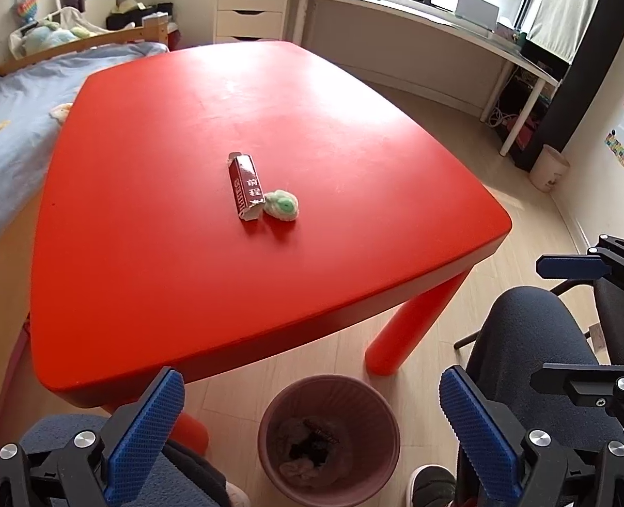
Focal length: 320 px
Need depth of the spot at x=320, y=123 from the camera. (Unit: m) About 0.404 meters.
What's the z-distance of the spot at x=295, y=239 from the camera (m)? About 0.263 meters.
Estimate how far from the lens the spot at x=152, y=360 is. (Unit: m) About 0.180 meters.
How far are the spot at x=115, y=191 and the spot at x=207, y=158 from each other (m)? About 0.104 meters.
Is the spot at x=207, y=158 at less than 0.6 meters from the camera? Yep.
